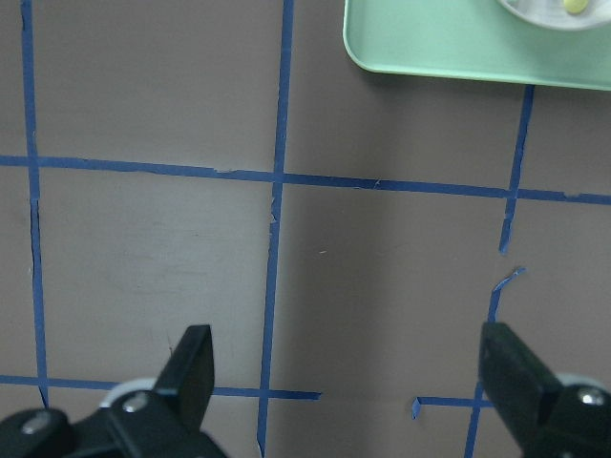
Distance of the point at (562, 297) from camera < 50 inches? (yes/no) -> yes
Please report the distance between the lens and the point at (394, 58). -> 16.8 inches
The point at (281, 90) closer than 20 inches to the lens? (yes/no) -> yes
